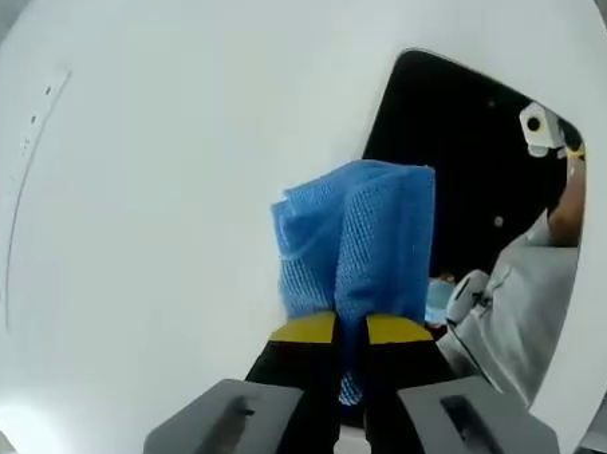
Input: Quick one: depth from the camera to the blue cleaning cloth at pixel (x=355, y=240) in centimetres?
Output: 11.3
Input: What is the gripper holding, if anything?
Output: A blue cloth
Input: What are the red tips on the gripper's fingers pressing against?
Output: The bands near the fingertips are yellow, not red, and they are against a blue cloth.
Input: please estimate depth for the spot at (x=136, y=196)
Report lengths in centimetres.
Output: 16.3
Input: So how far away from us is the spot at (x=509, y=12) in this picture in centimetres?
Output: 15.0
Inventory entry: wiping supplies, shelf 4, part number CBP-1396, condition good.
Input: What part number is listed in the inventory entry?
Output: CBP-1396
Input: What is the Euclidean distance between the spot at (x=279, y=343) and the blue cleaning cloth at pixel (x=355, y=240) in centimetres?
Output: 5.0
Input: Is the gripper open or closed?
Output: The gripper is closed, with its fingers nearly together around something thin.
